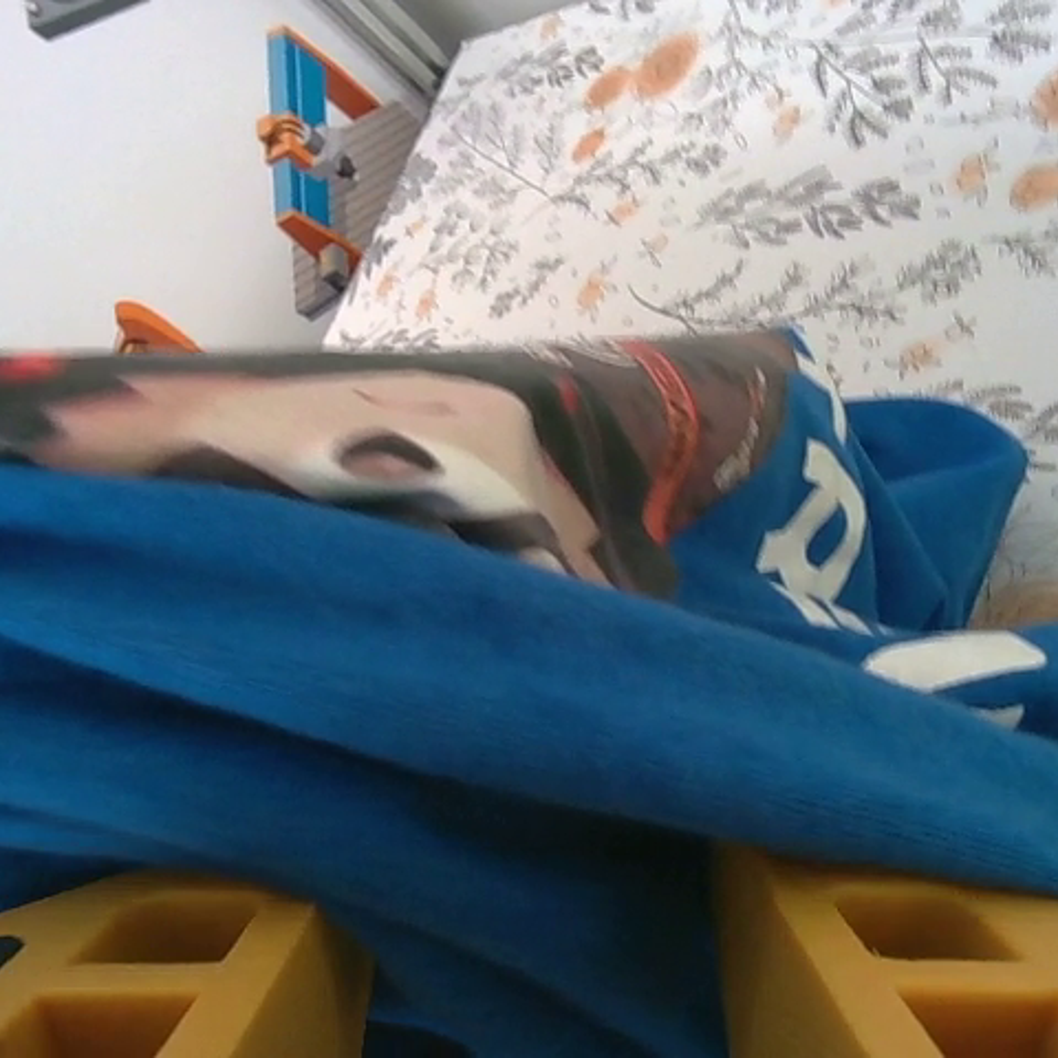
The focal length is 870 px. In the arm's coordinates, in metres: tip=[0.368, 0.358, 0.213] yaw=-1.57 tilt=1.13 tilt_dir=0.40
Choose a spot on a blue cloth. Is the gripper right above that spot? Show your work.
Blue cloth: pixel (477, 750)
Where the gripper would land: (545, 843)
Error right in the image ≈ 0.018 m (measured in the arm's xy plane; from this camera angle, the point appears left of the landing spot)
Error up in the image ≈ 0.000 m
Image right, in the arm's axes = (cos(yaw), sin(yaw)) = (cos(-1.57), sin(-1.57)) = (0.001, -1.000)
Image up, in the arm's axes = (-sin(yaw), cos(yaw)) = (1.000, 0.001)
Move = error right × image right + error up × image up = 0.018 × (0.001, -1.000) + 0.000 × (1.000, 0.001) = (0.000, -0.018) m
Goal = tip + move = (0.368, 0.358) + (0.000, -0.018) = (0.368, 0.340) m
Distance to move = √(0.000² + (-0.018)²) = 0.018 m
Lined up (within 0.02 m)? 0.018 < 0.02, so yes
